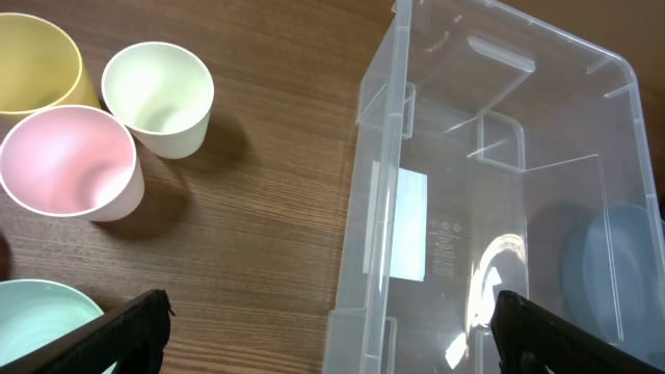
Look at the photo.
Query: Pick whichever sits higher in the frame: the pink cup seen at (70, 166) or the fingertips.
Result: The pink cup seen at (70, 166)
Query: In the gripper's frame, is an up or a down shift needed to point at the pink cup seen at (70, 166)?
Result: Down
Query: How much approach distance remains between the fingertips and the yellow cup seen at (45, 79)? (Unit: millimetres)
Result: ~224 mm
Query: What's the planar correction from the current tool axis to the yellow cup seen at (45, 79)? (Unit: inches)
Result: Left by 9.6 in / up by 1.2 in
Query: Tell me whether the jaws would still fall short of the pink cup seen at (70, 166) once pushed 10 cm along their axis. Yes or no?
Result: Yes
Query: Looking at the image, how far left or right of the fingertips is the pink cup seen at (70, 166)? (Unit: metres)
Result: Left by 0.215 m
